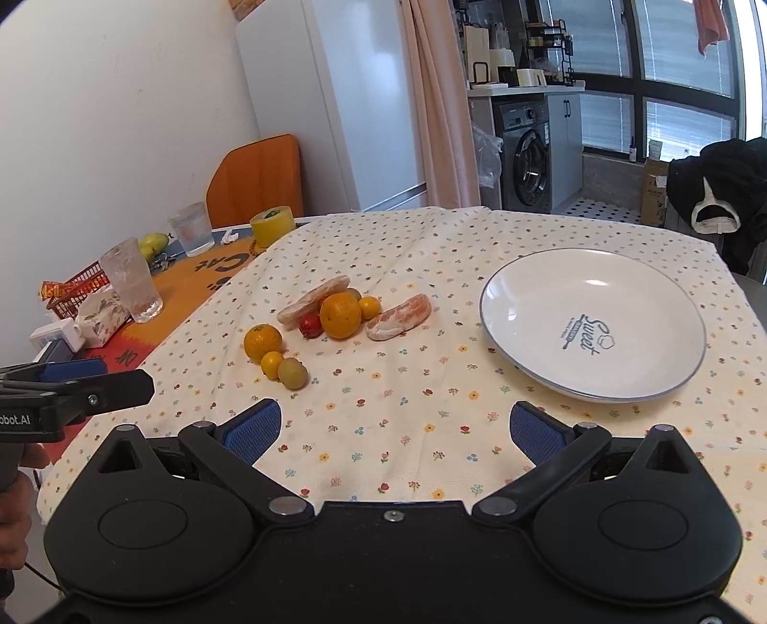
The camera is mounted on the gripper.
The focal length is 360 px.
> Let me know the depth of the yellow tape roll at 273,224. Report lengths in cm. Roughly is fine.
Around 59 centimeters.
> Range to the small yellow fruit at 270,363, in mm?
Around 314 millimeters.
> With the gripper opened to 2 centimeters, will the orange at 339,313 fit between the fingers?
No.
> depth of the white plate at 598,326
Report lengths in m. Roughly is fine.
Around 0.29 meters.
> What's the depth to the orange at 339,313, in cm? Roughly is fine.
Around 34 centimeters.
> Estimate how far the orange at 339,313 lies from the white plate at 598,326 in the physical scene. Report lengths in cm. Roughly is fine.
Around 24 centimeters.
